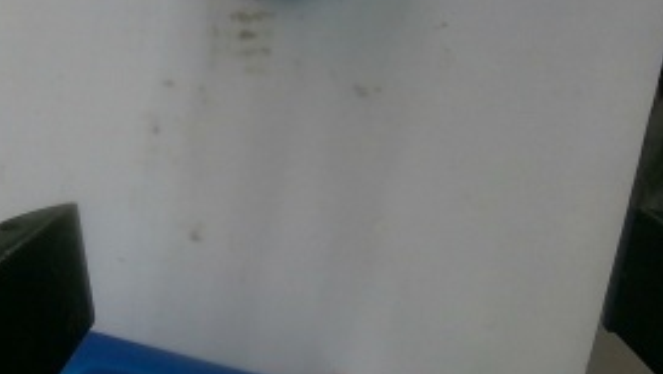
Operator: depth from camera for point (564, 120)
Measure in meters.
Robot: 0.315 m
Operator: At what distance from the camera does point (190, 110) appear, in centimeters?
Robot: 34.1 cm
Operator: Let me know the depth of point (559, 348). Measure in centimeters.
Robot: 32.7 cm
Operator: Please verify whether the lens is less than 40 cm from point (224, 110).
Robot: yes
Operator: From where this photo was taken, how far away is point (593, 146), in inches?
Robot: 12.4 in
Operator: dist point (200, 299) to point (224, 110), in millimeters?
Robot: 129 mm
